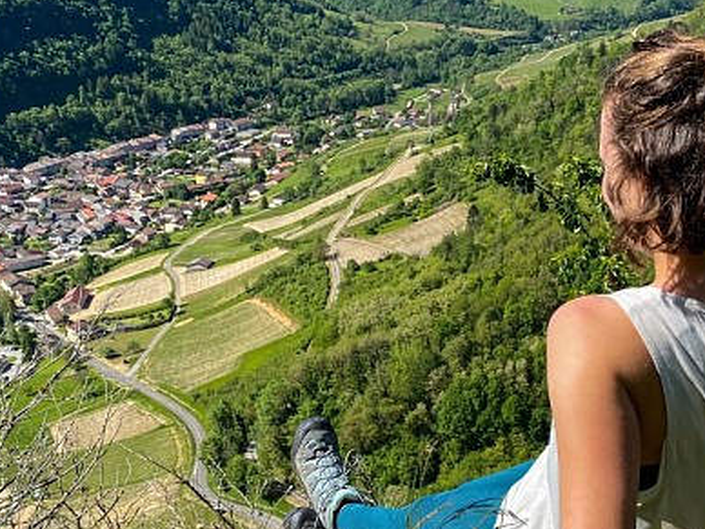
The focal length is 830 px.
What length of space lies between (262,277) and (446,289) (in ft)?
44.5

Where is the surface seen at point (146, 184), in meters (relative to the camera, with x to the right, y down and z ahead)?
(-17.37, -6.75, 69.12)

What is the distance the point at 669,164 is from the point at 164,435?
29.5 meters

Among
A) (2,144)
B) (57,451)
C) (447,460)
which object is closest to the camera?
(57,451)

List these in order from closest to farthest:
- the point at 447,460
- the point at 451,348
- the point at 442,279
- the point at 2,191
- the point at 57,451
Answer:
the point at 57,451 < the point at 447,460 < the point at 451,348 < the point at 442,279 < the point at 2,191

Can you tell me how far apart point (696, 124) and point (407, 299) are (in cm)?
3281

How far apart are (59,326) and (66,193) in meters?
65.4

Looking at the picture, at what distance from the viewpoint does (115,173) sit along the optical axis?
240ft

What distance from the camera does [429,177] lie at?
51.6 m

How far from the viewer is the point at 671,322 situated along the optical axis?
1.25m

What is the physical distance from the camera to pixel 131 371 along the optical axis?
35348 millimetres

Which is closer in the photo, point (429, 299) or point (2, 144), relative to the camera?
point (429, 299)

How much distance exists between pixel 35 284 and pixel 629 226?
46.8 metres

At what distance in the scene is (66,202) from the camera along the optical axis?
206 feet

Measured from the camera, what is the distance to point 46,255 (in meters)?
52.5

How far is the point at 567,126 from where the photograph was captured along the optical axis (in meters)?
41.0

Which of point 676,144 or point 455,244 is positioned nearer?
point 676,144

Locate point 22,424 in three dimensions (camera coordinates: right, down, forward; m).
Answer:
(-1.12, 0.54, 2.80)

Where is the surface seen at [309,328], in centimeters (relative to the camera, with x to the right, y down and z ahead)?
(-188, 279, 3651)

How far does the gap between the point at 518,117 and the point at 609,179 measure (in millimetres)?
50037

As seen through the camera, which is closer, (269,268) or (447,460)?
(447,460)

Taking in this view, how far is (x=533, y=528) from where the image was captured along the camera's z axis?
1.63 metres

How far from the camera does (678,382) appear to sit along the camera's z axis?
1.25 metres
